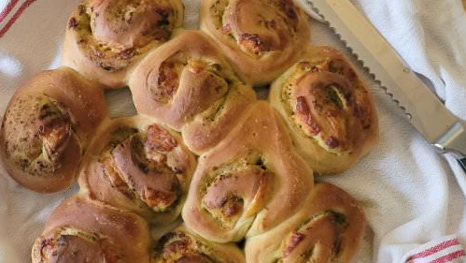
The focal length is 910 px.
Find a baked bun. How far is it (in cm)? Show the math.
Position in the image: (247, 180)
Edge pixels: (203, 236), (285, 125)
Apparent span = √((285 − 203)² + (236 − 125)²) = 138 px
Actual span ≈ 9.1 cm
Depth = focal length × actual span ÷ apparent span = 910 × 9.1 ÷ 138 = 60.0 cm
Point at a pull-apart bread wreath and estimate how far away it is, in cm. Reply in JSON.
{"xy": [170, 169], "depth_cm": 60.8}
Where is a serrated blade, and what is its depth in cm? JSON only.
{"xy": [358, 32], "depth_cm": 65.1}
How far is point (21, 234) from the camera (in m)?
0.636
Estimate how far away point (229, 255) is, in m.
0.610
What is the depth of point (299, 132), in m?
0.613
